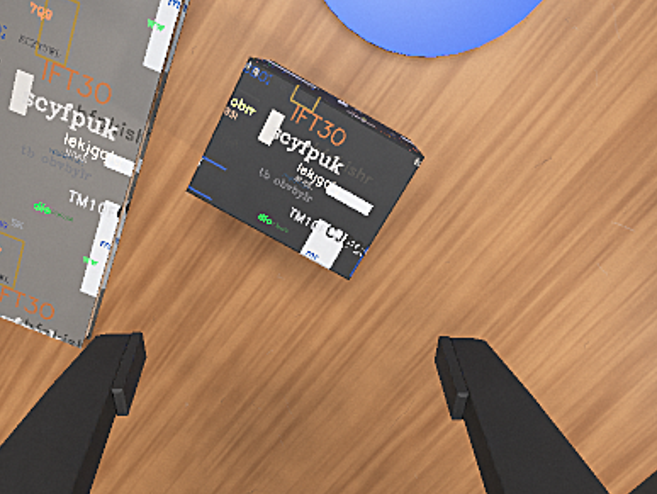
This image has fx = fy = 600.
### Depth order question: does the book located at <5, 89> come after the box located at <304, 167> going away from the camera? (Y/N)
Y

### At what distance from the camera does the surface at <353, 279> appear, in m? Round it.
It's roughly 0.26 m from the lens.

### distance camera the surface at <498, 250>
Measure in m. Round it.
Approximately 0.25 m.

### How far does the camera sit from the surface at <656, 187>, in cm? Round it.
About 24 cm.

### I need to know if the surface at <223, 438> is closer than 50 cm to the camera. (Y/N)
Y

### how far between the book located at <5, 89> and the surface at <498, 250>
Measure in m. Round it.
Straight line: 0.21 m.

